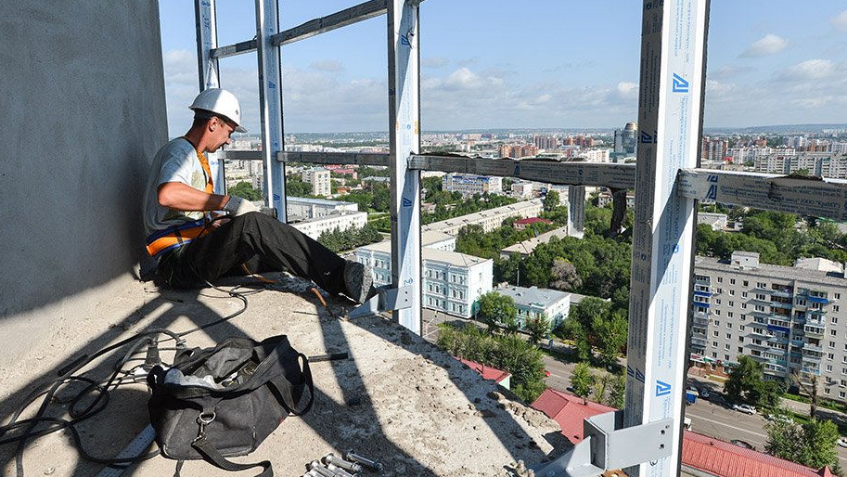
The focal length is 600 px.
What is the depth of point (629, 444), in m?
1.493
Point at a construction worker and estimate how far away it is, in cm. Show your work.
Pixel: (232, 234)
Opposite edges: (154, 158), (361, 302)
Apparent size = sqrt((361 - 154)**2 + (302 - 158)**2) = 252 px
Physical size ~ 107.2 cm
Distance from the camera = focal length * physical size / apparent size = 600 * 107.2 / 252 = 255.2 cm
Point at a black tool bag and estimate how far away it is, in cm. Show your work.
Pixel: (227, 404)
Opposite edges: (160, 447), (303, 354)
Apparent size = sqrt((303 - 160)**2 + (447 - 354)**2) = 171 px
Physical size ~ 44.3 cm
Distance from the camera = focal length * physical size / apparent size = 600 * 44.3 / 171 = 155.4 cm
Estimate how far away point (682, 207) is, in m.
1.484
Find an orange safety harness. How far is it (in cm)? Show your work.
Pixel: (186, 228)
Opposite edges: (155, 256), (211, 168)
Apparent size = sqrt((211 - 155)**2 + (256 - 168)**2) = 104 px
Physical size ~ 46.0 cm
Distance from the camera = focal length * physical size / apparent size = 600 * 46.0 / 104 = 265.4 cm
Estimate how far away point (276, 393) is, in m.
1.661
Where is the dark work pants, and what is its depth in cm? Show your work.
Pixel: (253, 253)
Opposite edges: (161, 256), (342, 258)
Apparent size = sqrt((342 - 161)**2 + (258 - 256)**2) = 181 px
Physical size ~ 74.7 cm
Distance from the camera = focal length * physical size / apparent size = 600 * 74.7 / 181 = 247.6 cm
